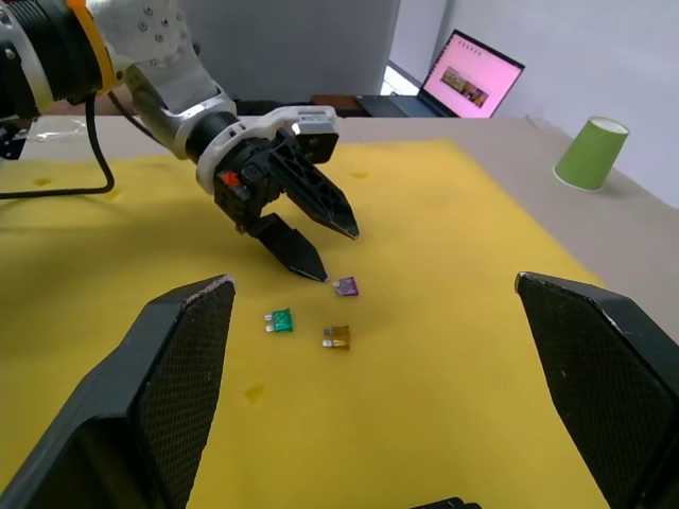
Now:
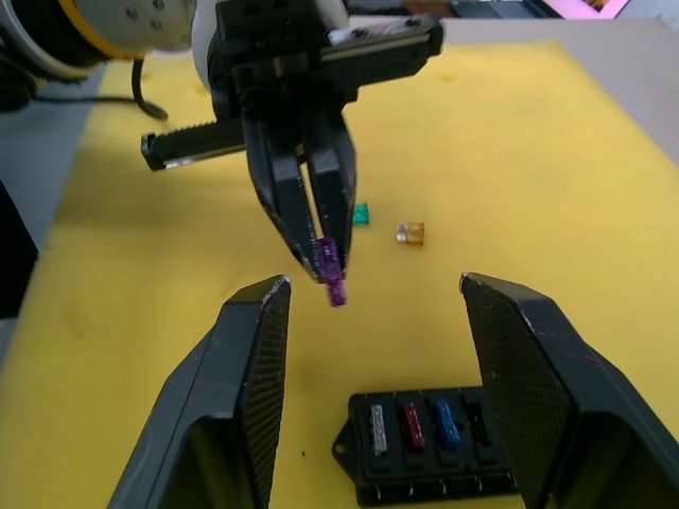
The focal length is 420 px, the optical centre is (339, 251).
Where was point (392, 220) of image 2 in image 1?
[316, 325]
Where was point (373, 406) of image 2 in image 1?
out of view
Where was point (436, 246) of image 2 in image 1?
[362, 349]
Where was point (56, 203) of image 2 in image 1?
out of view
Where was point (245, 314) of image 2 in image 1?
on the gripper
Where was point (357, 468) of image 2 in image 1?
out of view
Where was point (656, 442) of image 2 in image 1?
on the gripper
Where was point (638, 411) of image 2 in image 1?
on the gripper
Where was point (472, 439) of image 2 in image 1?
out of view
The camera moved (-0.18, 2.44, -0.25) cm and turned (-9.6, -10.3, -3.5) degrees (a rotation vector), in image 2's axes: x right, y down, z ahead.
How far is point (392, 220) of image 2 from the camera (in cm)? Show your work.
In image 1: (316, 325)
Lens distortion: small
Corrected for the turn = (316, 325) rotated by (9.6, 10.3, 3.5) degrees = (389, 255)
Disparity in y = 255 − 220 = 35 px
Pixels from centre = 255 − 251 = 4 px
Depth = (focal length × move down − pixels from centre × move ahead) ÷ disparity = (420 × 2.44 − 4 × (-0.25)) ÷ 35 = (1024.8 − (-1)) ÷ 35 = 1025.8 ÷ 35 = 29.3 cm
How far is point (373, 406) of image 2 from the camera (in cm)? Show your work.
In image 1: out of view, so can't triangulate
Depth ≈ 18.9 cm
